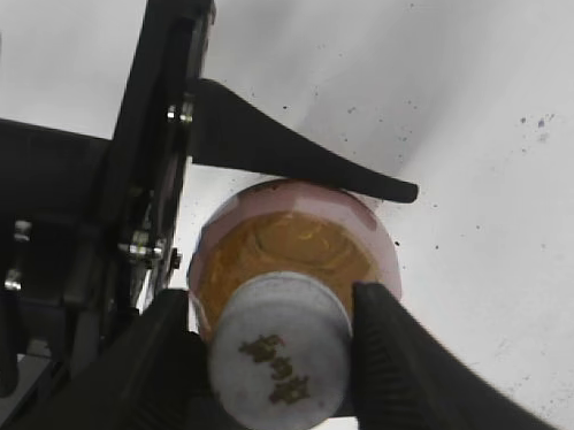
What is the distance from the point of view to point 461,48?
0.989ft

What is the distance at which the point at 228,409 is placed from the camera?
0.356 ft

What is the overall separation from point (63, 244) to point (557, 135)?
0.27 m

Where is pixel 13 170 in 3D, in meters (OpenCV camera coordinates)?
(-0.069, -0.011, 0.142)

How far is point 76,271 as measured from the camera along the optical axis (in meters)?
0.13

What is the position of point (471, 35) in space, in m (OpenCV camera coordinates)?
(0.097, -0.095, 0.300)

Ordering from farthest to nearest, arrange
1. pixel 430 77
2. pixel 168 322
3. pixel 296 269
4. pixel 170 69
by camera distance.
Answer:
1. pixel 430 77
2. pixel 170 69
3. pixel 296 269
4. pixel 168 322

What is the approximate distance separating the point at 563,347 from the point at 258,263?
250 mm

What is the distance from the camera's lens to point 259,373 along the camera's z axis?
10.6 cm

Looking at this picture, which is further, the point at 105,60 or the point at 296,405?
the point at 105,60

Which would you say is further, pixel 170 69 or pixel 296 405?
pixel 170 69

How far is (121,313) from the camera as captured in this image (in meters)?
0.16

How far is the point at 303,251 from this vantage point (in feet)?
0.47

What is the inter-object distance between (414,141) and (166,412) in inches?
9.54

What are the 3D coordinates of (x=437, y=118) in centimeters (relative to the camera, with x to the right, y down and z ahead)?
(8.2, -5.2, 30.8)

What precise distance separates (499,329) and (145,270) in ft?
0.73

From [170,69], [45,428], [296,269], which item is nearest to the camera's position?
[45,428]

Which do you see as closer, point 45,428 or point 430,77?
point 45,428

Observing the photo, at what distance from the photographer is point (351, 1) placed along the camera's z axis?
30.2cm

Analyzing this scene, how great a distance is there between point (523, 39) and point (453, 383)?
0.27m

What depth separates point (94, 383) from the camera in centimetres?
8.1

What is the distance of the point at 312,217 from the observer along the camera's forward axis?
5.84 inches

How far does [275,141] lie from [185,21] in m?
0.04
